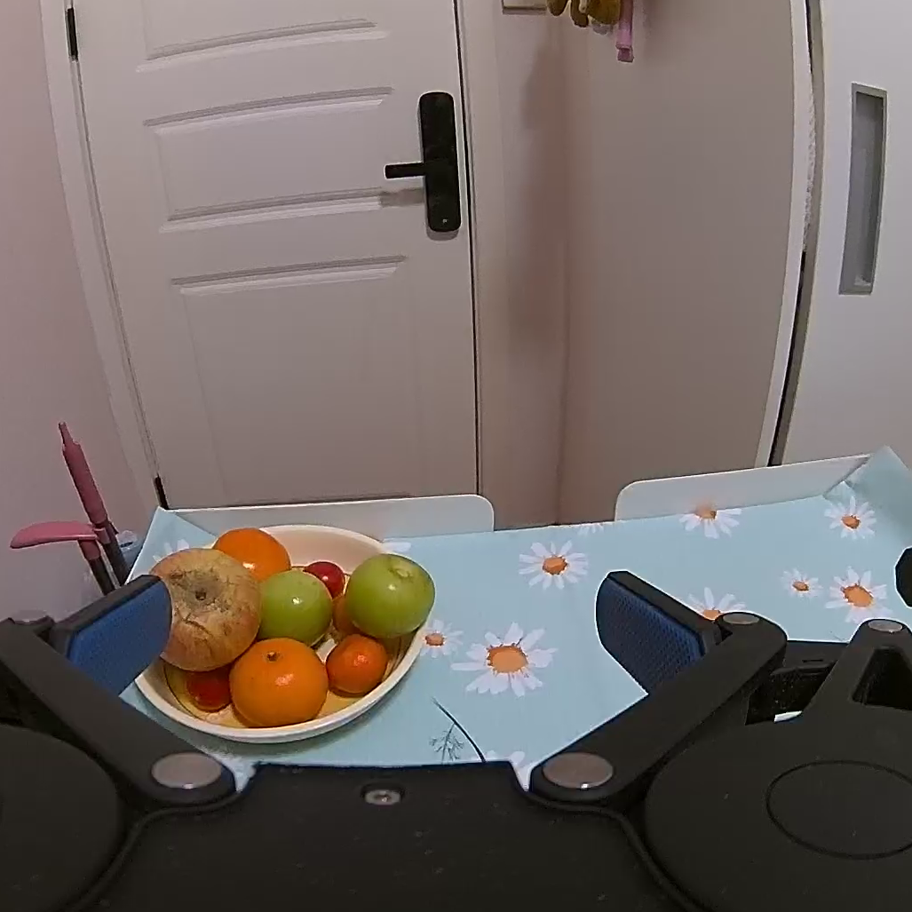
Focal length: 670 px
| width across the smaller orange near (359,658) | 3.4 centimetres |
